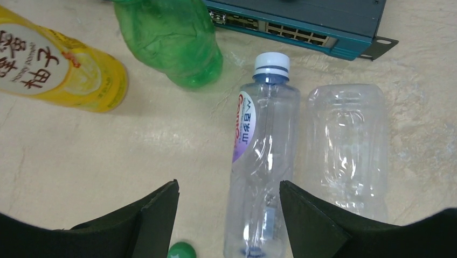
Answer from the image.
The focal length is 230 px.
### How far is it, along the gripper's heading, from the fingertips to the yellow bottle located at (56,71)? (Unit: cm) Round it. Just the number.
7

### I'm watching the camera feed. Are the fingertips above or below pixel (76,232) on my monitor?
above

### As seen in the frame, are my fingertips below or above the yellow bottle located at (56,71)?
below

